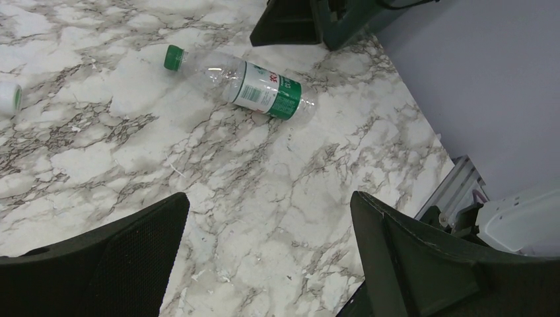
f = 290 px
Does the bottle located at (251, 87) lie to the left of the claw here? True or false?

true

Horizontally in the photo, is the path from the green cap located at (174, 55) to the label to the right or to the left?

right

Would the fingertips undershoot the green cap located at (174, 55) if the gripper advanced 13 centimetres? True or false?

true

